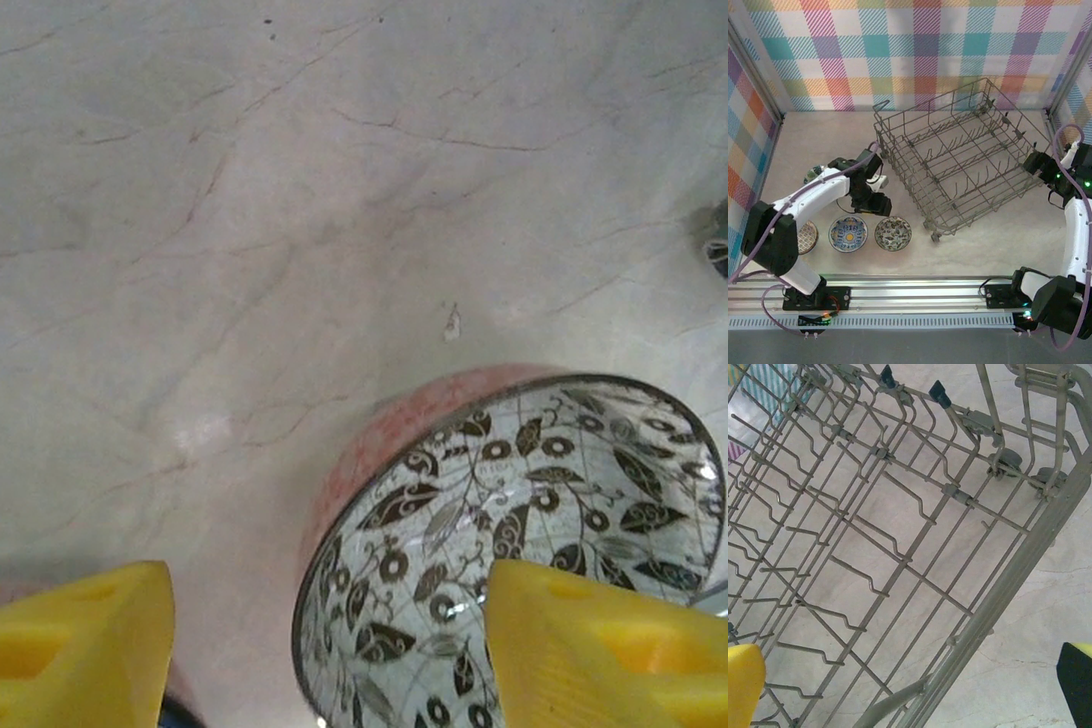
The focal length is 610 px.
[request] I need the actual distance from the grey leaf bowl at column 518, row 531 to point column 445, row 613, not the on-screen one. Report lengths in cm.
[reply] 3.6 cm
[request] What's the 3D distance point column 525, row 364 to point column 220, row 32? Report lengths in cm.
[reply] 12.1 cm
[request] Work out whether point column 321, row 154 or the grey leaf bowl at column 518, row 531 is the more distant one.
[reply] the grey leaf bowl at column 518, row 531
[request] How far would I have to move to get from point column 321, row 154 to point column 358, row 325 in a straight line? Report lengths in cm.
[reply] 4.6 cm
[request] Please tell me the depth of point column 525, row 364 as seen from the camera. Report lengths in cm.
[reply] 18.5 cm
